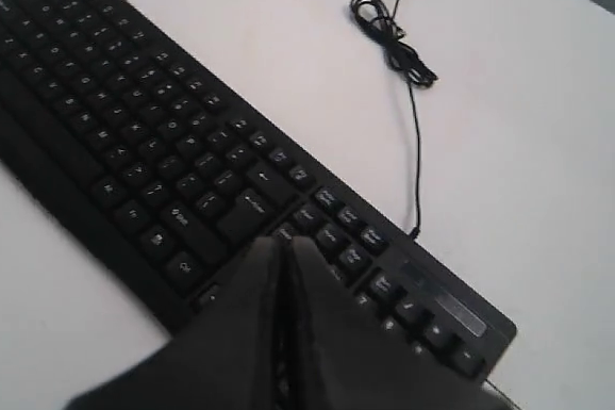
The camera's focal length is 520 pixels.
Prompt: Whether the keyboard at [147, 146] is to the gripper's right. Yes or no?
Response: no

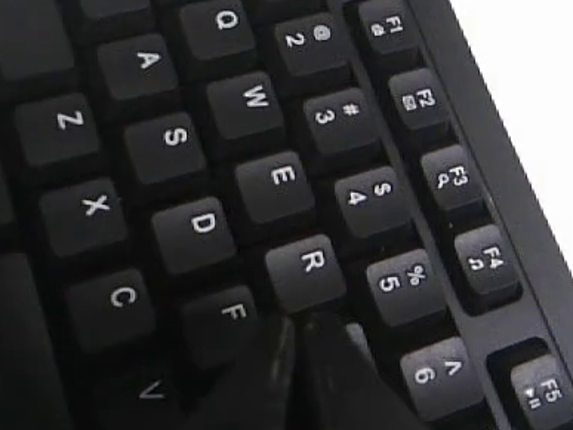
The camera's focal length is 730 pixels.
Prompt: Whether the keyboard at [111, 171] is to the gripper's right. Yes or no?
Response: no

